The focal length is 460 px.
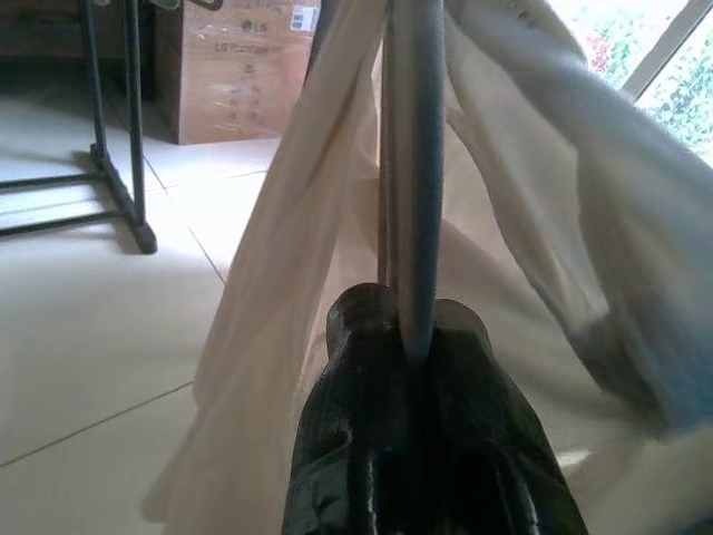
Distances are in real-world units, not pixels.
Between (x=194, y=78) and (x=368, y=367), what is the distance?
1.271m

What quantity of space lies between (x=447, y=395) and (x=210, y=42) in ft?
4.123

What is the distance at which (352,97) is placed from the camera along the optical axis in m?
0.132

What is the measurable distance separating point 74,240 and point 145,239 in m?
0.149

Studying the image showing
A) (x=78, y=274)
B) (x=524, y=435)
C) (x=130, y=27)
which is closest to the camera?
(x=524, y=435)

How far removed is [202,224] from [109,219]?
20.4 cm

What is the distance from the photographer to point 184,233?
3.540ft

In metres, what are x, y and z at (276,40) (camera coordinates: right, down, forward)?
(-0.235, -0.621, 1.214)

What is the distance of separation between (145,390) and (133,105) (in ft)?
1.745

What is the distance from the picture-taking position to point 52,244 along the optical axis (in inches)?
37.17

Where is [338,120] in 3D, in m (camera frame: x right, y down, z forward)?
(-0.008, -0.045, 0.138)

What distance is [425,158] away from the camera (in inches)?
2.54

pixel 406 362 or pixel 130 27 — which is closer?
pixel 406 362

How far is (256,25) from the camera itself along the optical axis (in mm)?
1153

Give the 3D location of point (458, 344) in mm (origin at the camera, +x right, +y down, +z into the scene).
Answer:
(15, 12, 70)

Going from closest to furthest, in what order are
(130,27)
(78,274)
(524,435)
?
(524,435)
(130,27)
(78,274)

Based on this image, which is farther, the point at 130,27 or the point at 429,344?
the point at 130,27

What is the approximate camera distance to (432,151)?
0.212 feet

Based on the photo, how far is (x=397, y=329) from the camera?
0.239 ft

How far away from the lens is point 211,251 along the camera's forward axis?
1069mm

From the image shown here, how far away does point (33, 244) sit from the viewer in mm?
929
